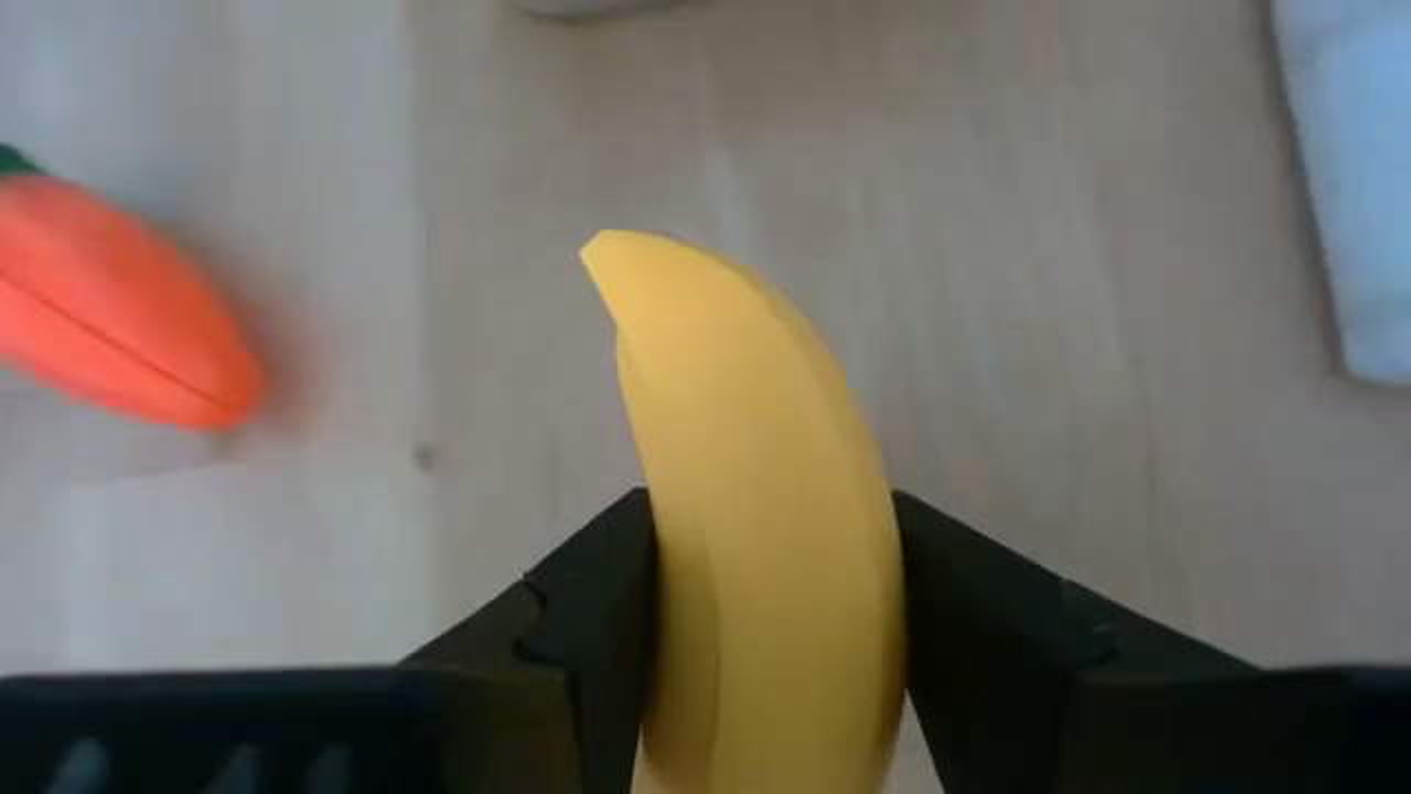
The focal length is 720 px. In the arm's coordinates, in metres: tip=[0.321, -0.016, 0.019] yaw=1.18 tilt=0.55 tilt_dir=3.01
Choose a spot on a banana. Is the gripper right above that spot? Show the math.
Banana: at (750, 508)
Going straight down, the gripper lands at: (777, 528)
Error right in the picture ≈ -0.001 m
Error up in the picture ≈ 0.002 m
Picture right, in the arm's axes = (cos(yaw), sin(yaw)) = (cos(1.18), sin(1.18)) = (0.381, 0.925)
Picture up, in the arm's axes = (-sin(yaw), cos(yaw)) = (-0.925, 0.381)
Move = error right × picture right + error up × picture up = -0.001 × (0.381, 0.925) + 0.002 × (-0.925, 0.381) = (-0.002, 0.000) m
Target = tip + move = (0.321, -0.016) + (-0.002, 0.000) = (0.319, -0.016) m
Length of the move = √((-0.002)² + 0.000²) = 0.002 m
Lined up (within 0.02 m)? 0.002 < 0.02, so yes
